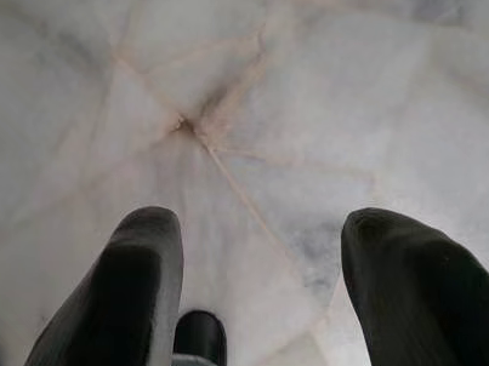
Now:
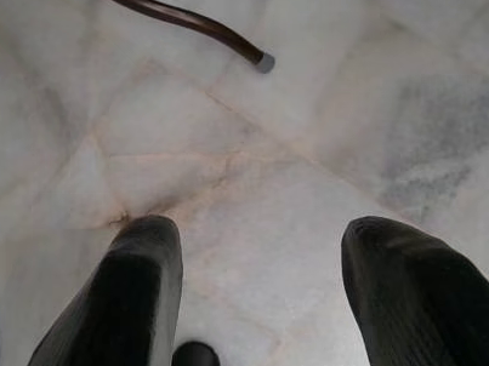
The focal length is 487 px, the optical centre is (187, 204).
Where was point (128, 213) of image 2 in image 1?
[184, 118]
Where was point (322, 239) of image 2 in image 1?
[375, 73]
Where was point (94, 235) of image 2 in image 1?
[160, 149]
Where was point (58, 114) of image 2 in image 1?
[82, 53]
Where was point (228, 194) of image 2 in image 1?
[271, 65]
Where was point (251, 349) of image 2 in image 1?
[350, 195]
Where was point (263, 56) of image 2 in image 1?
out of view
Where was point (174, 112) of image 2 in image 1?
[190, 10]
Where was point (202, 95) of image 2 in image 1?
out of view
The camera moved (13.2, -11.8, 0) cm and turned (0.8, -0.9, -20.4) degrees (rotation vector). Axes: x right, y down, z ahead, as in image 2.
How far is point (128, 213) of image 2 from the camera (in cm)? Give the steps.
Same point in image 1: (184, 118)
Lens distortion: small
Corrected for the turn = (184, 118) rotated by (-0.8, 0.9, 20.4) degrees = (220, 130)
Disparity in x = 220 - 128 = 92 px
Pixels from centre = 220 - 187 = 33 px
Depth = (focal length * move right - pixels from centre * move ahead) / disparity = (487 * 13.2 - 33 * 0) / 92 = (6428.4 - 0) / 92 = 6428.4 / 92 = 69.9 cm
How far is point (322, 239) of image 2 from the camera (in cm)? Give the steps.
Same point in image 1: (375, 73)
Lens distortion: small
Corrected for the turn = (375, 73) rotated by (-0.8, 0.9, 20.4) degrees = (416, 155)
Disparity in x = 416 - 322 = 94 px
Pixels from centre = 416 - 187 = 229 px
Depth = (focal length * move right - pixels from centre * move ahead) / disparity = (487 * 13.2 - 229 * 0) / 94 = (6428.4 - 0) / 94 = 6428.4 / 94 = 68.4 cm
